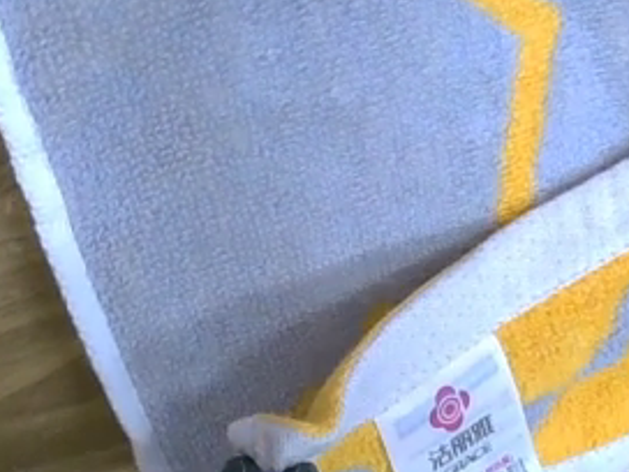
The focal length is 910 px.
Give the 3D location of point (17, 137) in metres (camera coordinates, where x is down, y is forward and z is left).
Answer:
(-0.015, 0.144, 0.046)

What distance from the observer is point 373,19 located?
0.532 feet

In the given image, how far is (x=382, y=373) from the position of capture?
16.5cm

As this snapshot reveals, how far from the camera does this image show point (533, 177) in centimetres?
18.1

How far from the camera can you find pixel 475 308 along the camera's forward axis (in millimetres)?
174

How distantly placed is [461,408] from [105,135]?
0.08 metres

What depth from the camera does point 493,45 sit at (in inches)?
6.80

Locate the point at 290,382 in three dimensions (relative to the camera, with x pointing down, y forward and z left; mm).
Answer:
(28, 171, 5)

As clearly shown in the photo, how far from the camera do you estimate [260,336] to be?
0.549 ft

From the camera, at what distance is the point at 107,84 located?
5.80 inches

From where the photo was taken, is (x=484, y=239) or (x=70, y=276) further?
(x=484, y=239)

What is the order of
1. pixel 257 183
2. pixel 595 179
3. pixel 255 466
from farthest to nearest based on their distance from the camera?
pixel 595 179 > pixel 257 183 > pixel 255 466

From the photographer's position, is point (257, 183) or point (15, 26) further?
point (257, 183)

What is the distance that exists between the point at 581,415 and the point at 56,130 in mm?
127

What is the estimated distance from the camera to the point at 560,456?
0.658 ft

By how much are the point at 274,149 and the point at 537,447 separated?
0.09 metres

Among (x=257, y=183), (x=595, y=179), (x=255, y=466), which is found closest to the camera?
(x=255, y=466)

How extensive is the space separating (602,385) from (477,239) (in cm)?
5.0

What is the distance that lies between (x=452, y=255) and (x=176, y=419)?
2.43 inches

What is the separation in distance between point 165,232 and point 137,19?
0.03m

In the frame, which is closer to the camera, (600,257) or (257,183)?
(257,183)

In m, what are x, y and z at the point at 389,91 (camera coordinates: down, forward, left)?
(-0.025, 0.167, -0.013)

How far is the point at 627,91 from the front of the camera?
0.18m
